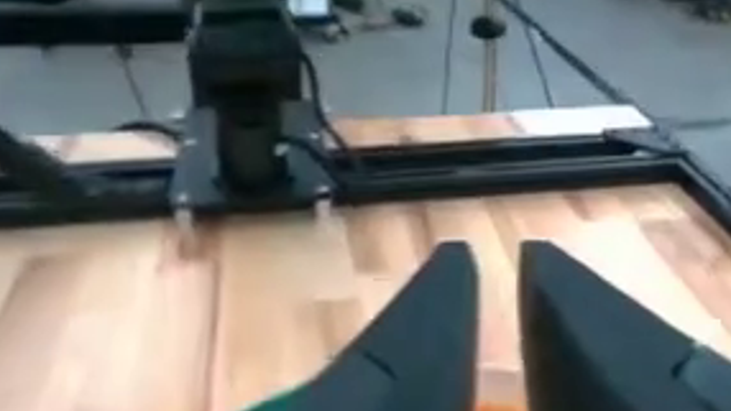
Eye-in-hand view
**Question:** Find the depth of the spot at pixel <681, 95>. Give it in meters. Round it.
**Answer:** Roughly 3.15m.

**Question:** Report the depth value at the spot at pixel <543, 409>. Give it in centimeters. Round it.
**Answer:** Roughly 10cm.

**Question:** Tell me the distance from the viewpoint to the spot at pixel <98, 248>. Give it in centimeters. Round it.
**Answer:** Roughly 63cm.

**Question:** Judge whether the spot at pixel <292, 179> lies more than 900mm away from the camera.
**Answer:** No.

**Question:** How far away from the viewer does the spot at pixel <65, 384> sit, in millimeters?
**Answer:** Roughly 497mm.

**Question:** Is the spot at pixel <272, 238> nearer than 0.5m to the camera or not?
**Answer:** No.

